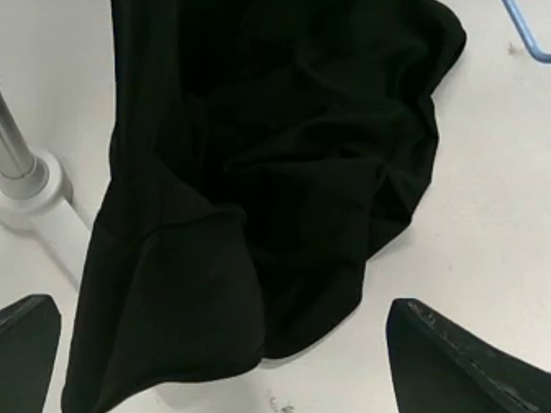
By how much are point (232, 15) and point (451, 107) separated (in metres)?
0.19

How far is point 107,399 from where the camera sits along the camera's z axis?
276 mm

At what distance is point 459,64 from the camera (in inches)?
21.38

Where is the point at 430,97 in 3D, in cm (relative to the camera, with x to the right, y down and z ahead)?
(12.0, -8.4, 51.0)

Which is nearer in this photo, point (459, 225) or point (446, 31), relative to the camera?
point (459, 225)

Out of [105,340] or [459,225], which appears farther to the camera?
[459,225]

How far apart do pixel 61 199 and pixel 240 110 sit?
14.9cm

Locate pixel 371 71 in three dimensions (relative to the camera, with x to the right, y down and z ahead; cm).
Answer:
(7.5, -10.7, 51.7)

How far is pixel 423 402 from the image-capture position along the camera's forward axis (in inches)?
4.71

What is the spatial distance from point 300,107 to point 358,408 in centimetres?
22.7

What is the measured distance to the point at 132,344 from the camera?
247 mm

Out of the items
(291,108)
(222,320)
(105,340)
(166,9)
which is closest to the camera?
(166,9)

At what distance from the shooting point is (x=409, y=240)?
47.4 cm

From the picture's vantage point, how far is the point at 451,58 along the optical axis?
52.4cm

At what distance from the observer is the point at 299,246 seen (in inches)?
17.04

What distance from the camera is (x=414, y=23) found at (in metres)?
0.53

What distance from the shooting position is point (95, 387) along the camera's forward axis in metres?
0.26

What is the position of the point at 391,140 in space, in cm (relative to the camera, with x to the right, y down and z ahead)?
(8.7, -5.0, 49.6)

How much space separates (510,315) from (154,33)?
35.7 centimetres

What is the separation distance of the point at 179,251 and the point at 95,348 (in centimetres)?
5.0

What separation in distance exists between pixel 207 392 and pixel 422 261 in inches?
7.05

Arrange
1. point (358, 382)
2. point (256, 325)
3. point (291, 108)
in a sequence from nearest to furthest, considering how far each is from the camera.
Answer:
point (256, 325) < point (358, 382) < point (291, 108)

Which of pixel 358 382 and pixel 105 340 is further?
pixel 358 382
